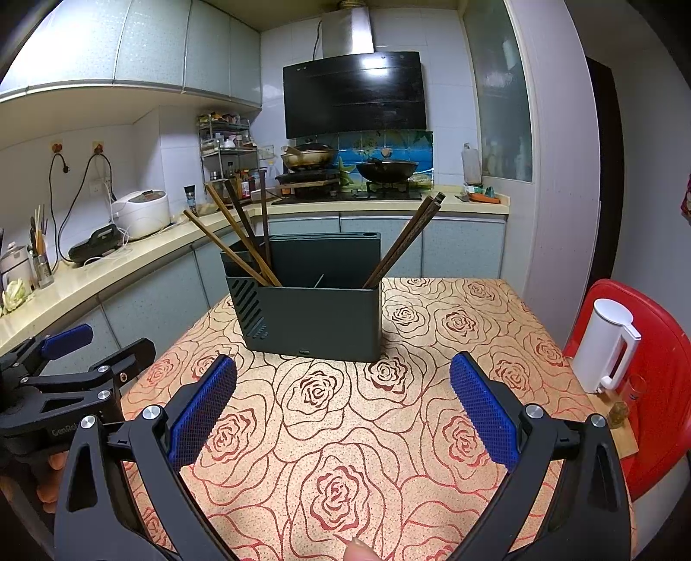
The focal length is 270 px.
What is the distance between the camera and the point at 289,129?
142.5 centimetres

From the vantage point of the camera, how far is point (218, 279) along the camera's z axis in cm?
101.9

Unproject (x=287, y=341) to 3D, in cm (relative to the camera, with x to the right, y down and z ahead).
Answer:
(-8.0, 8.4, 36.8)

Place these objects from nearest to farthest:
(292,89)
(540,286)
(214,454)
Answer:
(214,454)
(540,286)
(292,89)

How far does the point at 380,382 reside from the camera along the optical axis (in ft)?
1.044

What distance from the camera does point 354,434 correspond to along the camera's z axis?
24.8cm

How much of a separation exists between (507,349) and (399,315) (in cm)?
19.9

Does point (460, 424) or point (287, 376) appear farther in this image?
point (287, 376)

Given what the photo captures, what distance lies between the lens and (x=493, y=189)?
112.4 cm

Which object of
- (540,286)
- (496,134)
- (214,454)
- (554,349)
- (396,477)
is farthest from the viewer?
(496,134)

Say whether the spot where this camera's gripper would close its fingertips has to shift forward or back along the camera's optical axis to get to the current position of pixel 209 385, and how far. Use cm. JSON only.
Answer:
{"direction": "back", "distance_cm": 5.1}

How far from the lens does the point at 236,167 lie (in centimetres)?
145.4

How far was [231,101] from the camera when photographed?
1186 millimetres

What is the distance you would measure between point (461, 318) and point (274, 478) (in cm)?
37.8

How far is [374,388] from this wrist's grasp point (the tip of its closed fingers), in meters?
0.207

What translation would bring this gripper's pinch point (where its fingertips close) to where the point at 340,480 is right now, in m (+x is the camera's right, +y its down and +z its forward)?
(-0.004, 0.147, 0.068)

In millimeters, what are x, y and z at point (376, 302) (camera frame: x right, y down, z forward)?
(40, 24, 316)

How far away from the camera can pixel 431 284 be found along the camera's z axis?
561mm

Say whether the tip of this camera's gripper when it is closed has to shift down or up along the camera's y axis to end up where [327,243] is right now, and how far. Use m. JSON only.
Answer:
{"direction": "up", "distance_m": 0.088}

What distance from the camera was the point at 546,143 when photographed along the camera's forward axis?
586mm

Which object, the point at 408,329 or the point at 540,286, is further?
the point at 540,286

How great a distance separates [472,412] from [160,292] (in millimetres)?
903

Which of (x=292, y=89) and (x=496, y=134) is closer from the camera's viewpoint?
(x=496, y=134)

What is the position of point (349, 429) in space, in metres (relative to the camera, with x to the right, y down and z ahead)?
(0.006, 0.157, 0.254)

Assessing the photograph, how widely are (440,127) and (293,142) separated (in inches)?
37.18

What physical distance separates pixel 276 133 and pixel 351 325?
1695 millimetres

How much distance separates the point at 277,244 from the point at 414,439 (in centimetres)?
29.3
